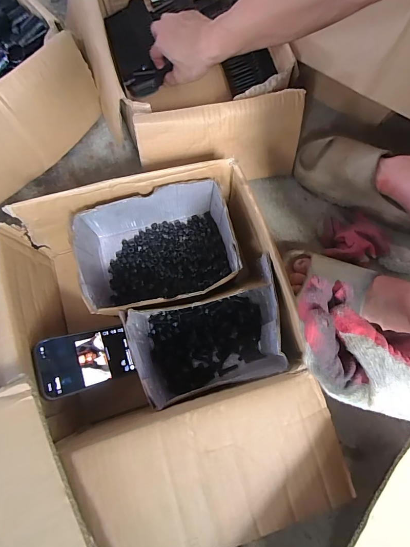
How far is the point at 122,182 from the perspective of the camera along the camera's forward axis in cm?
40.8

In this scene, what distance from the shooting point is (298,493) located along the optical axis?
1.036 ft

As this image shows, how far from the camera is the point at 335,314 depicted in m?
0.250

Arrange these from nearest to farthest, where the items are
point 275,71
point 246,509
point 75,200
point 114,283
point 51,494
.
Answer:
point 51,494 → point 246,509 → point 75,200 → point 114,283 → point 275,71

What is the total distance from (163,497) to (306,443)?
0.512 feet

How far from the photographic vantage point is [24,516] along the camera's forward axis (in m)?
0.278

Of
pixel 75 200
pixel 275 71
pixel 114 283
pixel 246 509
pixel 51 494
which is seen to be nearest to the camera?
pixel 51 494

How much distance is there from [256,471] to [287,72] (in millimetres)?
530

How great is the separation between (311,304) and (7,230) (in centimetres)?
37.5

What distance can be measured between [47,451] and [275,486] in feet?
0.752

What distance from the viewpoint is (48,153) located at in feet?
1.770

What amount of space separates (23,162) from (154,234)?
256 mm

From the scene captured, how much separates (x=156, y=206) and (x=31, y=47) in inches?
13.25

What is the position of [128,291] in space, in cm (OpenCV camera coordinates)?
(-11.7, 2.7, 46.9)

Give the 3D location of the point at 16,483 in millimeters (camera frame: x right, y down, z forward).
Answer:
(-174, 194, 285)

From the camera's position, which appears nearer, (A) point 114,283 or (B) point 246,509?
(B) point 246,509

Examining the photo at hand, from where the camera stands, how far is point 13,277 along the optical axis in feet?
1.263

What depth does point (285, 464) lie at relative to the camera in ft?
1.052

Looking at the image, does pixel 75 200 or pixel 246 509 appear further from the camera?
pixel 75 200

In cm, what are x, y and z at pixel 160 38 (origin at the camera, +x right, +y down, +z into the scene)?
(-6.8, -35.9, 46.3)

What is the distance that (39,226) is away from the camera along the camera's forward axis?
43.4 centimetres

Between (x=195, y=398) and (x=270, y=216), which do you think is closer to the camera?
(x=195, y=398)

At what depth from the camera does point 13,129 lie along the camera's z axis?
484 mm
